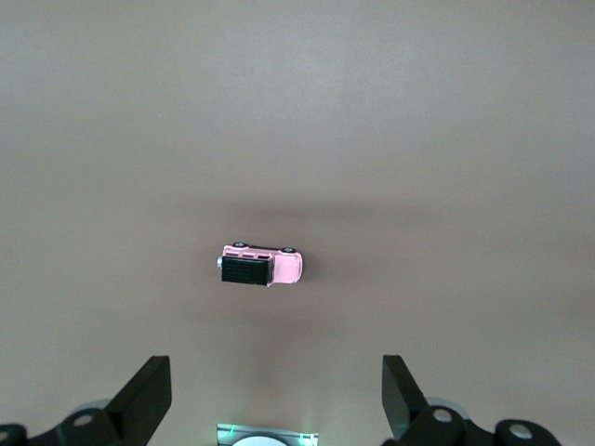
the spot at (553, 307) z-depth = 59 cm.
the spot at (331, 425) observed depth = 68 cm.
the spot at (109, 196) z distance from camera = 58 cm.
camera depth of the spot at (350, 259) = 59 cm.
